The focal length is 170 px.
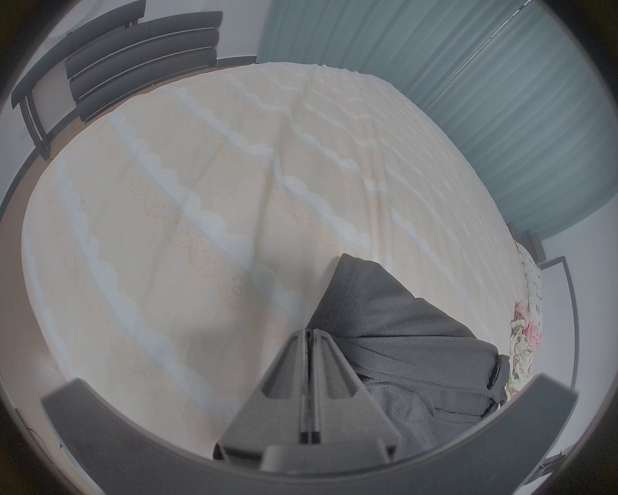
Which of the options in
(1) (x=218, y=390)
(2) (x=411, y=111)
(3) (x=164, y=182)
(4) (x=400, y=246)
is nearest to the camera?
(1) (x=218, y=390)

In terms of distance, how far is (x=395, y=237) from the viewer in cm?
16.0

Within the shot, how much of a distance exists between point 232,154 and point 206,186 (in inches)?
1.63

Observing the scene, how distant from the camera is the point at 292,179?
0.462ft

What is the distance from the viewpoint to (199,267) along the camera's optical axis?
9.0cm

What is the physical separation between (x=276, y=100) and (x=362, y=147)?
5.27 inches

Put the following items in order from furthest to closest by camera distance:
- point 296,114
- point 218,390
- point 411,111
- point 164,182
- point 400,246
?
point 411,111, point 296,114, point 400,246, point 164,182, point 218,390

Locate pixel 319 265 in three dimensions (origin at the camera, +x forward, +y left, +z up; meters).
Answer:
(0.120, -0.008, -0.013)

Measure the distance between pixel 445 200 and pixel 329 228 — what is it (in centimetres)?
27.4

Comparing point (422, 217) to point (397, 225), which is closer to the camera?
point (397, 225)

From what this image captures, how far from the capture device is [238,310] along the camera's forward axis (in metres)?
0.090

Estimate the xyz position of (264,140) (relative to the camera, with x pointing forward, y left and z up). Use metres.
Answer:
(0.143, 0.043, 0.105)

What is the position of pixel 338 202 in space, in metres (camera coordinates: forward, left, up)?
(0.149, -0.028, 0.041)

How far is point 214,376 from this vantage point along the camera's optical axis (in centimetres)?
7.1

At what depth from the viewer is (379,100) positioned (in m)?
0.368

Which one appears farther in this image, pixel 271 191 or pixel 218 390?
pixel 271 191

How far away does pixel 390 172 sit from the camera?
20.4cm

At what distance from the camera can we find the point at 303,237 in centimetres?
12.3

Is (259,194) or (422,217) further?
(422,217)

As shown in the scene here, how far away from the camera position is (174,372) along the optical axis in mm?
63

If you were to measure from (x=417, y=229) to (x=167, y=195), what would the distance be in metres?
0.249

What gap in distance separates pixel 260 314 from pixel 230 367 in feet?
0.118

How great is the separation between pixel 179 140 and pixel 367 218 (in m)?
0.190
